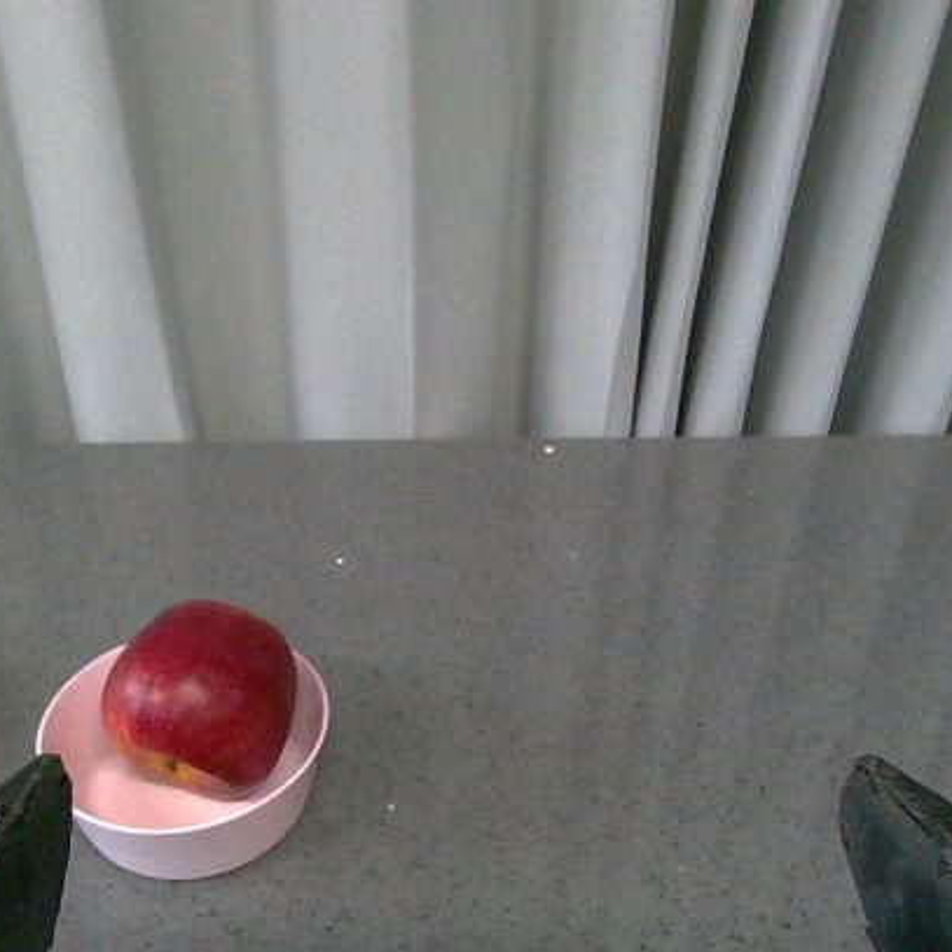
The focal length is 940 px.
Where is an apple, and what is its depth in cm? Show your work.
Pixel: (199, 691)
Edge pixels: (113, 664), (291, 723)
Size in the image = √((291 − 113)² + (723 − 664)²) = 188 px
Real size ≈ 7.7 cm
Distance = focal length × real size ÷ size in the image = 940 × 7.7 ÷ 188 = 38.5 cm
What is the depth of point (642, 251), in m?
0.617
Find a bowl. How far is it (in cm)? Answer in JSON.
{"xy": [132, 836], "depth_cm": 34.5}
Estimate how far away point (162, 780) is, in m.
0.420
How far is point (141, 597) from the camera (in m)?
0.553
